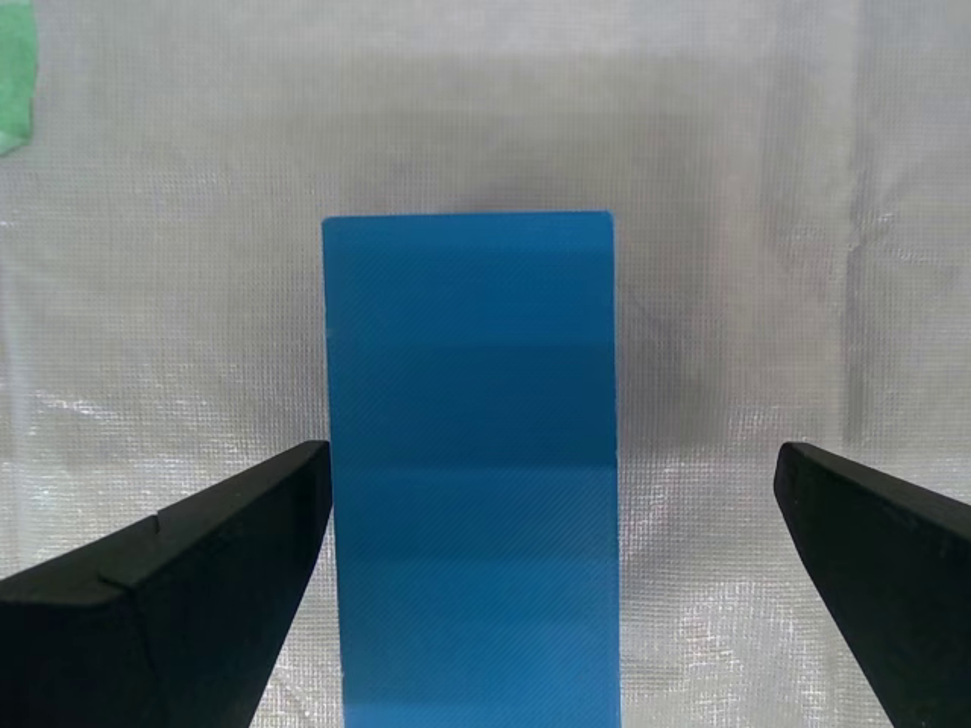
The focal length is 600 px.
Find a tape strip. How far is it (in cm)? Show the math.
Position in the image: (471, 322)
Edge pixels: (333, 474), (615, 469)
Apparent size = sqrt((615 - 333)^2 + (474 - 469)^2) = 282 px
Real size: about 3.8 cm
Distance from the camera = focal length * real size / apparent size = 600 * 3.8 / 282 = 8.1 cm
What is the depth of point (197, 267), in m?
0.12
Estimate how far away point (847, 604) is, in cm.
8.8
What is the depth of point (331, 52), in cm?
11.4
